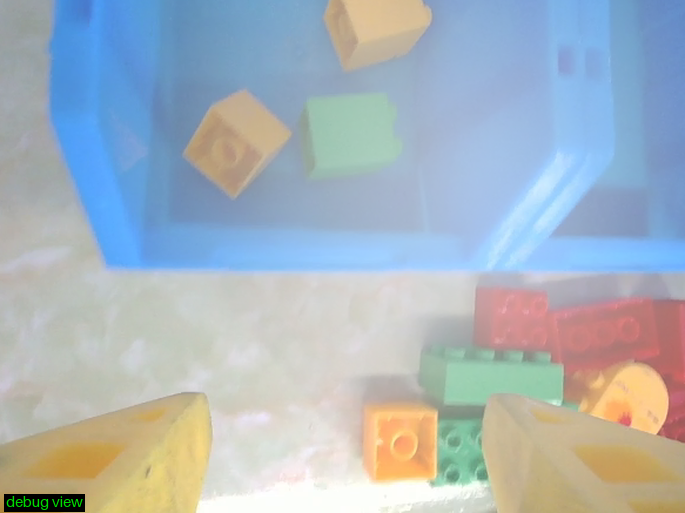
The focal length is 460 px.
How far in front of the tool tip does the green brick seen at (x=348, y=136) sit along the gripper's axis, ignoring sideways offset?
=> Roughly 13.7 centimetres.
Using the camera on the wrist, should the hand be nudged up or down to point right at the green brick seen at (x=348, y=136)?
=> Up.
